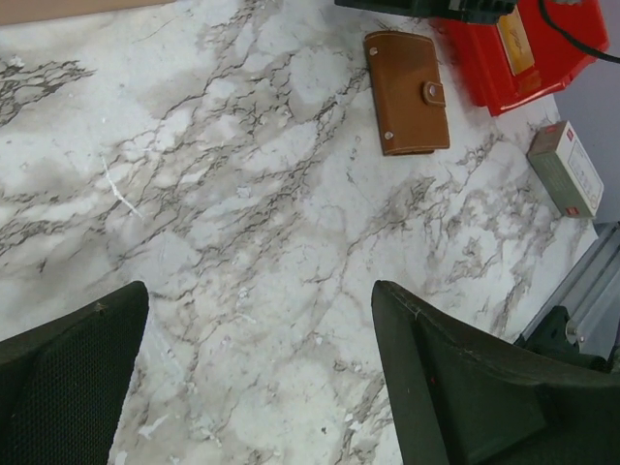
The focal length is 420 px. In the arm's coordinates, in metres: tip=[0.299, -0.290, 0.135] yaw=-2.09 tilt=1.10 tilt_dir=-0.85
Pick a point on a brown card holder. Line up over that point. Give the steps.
Brown card holder: at (408, 89)
Spot straight below the gripper: (156, 290)
Offset right in the image ~ 0.208 m
Offset up in the image ~ 0.173 m
Image right, in the arm's axes = (cos(yaw), sin(yaw)) = (cos(-2.09), sin(-2.09)) = (-0.496, -0.868)
Image up, in the arm's axes = (-sin(yaw), cos(yaw)) = (0.868, -0.496)
Move = offset right * image right + offset up * image up = 0.208 * (-0.496, -0.868) + 0.173 * (0.868, -0.496) = (0.047, -0.266) m
Target = tip + move = (0.299, -0.290) + (0.047, -0.266) = (0.346, -0.556) m
Distance to move = sqrt(0.047**2 + (-0.266)**2) = 0.270 m
Lined up before moving (within 0.02 m)? 0.270 >= 0.02, so no
